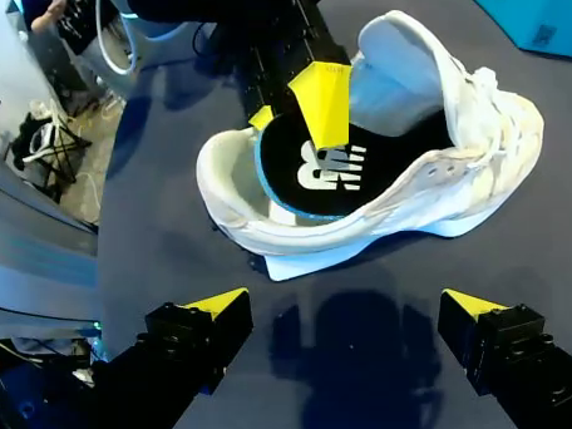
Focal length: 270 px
- If I'm looking through this camera, how far away is the insole near (323, 172)?
- ~12.5 centimeters.
- Guess how far point (390, 238) is from the lens.
- ~20.4 centimeters.
- Is it point (547, 64) or point (245, 177) that's closer to the camera?
- Point (245, 177).
- Say how far point (563, 111) is from the insole near (323, 172).
- ~36.1 centimeters.
- 40 centimeters — is point (460, 374) closer than that to the camera? Answer yes or no.
- Yes.
